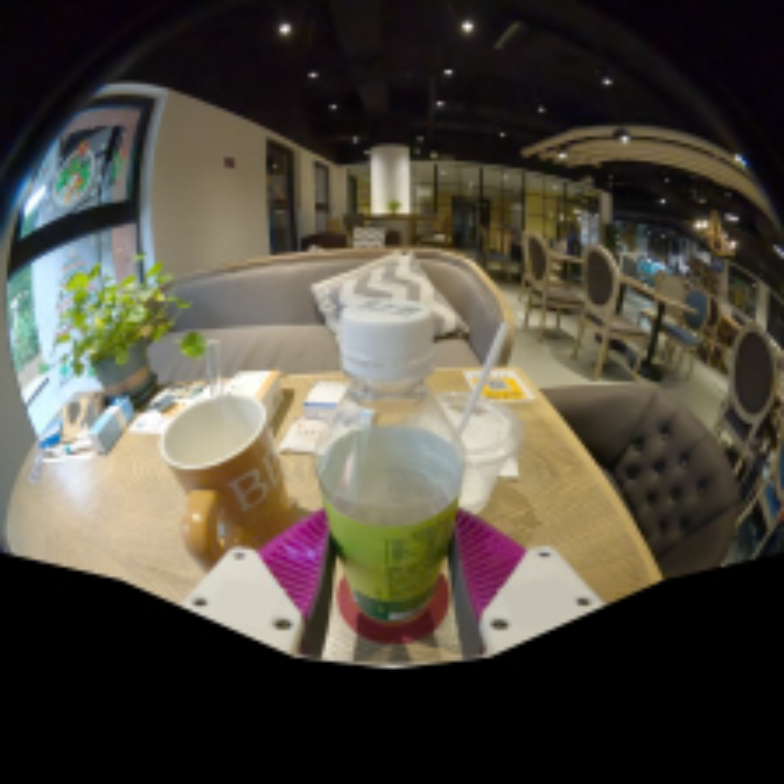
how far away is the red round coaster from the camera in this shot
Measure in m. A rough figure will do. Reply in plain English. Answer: Along the camera's viewing axis, the red round coaster is 0.18 m out.
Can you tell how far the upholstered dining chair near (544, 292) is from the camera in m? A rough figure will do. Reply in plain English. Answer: The depth at the upholstered dining chair near (544, 292) is 2.44 m.
